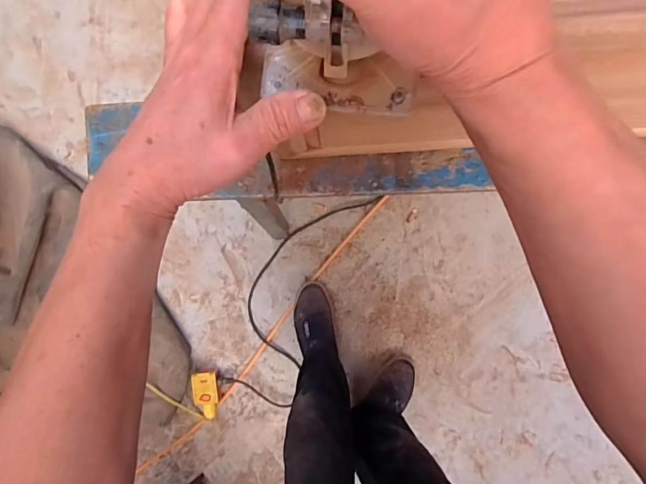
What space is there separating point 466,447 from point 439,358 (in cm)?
23.8

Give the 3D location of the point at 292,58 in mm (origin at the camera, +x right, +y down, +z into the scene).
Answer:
(-19, -109, 260)

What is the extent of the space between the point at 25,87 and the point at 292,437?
3.652 ft

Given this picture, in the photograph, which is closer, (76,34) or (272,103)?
(272,103)

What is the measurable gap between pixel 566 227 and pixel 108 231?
0.731 ft

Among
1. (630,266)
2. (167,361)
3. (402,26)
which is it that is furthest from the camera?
(167,361)

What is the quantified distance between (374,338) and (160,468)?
66.7 centimetres

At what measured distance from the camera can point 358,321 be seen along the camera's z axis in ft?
3.709

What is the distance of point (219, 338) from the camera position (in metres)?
1.139

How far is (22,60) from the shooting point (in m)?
1.106

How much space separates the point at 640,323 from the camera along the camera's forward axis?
180 millimetres

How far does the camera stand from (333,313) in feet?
3.707

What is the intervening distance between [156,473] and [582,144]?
1.295 meters

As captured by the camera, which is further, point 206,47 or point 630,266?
point 206,47

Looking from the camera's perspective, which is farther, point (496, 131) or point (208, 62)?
point (208, 62)

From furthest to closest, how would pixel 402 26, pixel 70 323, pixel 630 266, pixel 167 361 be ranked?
pixel 167 361, pixel 70 323, pixel 630 266, pixel 402 26

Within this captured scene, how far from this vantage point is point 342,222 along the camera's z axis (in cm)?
111.5

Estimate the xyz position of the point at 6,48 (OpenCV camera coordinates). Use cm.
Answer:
(-82.8, -50.7, 109.4)

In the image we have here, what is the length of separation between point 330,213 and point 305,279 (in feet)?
0.593

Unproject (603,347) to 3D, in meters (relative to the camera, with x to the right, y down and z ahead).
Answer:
(0.117, 0.044, 0.194)

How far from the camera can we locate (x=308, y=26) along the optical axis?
0.596 feet

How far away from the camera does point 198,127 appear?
231 mm

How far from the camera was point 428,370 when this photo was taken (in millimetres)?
1135
